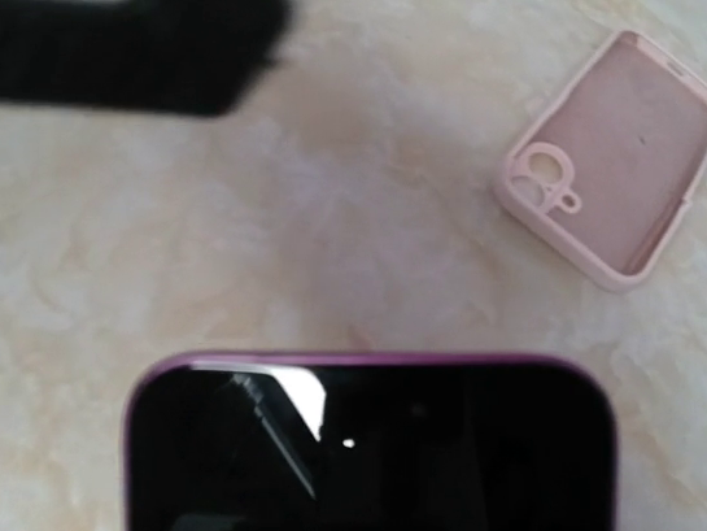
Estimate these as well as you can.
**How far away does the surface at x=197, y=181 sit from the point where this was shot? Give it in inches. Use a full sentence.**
The distance between the lens and the surface at x=197, y=181 is 9.7 in.

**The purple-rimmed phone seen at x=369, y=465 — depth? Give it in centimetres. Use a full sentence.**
The distance between the lens and the purple-rimmed phone seen at x=369, y=465 is 8.4 cm.

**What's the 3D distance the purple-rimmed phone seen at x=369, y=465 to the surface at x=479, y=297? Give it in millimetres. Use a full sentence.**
The direct distance between the purple-rimmed phone seen at x=369, y=465 and the surface at x=479, y=297 works out to 169 mm.

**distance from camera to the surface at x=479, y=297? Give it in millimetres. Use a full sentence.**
The range from the camera to the surface at x=479, y=297 is 246 mm.

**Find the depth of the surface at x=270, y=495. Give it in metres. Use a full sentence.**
The distance from the camera to the surface at x=270, y=495 is 0.084 m.

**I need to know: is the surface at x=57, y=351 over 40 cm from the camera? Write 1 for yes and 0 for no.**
0

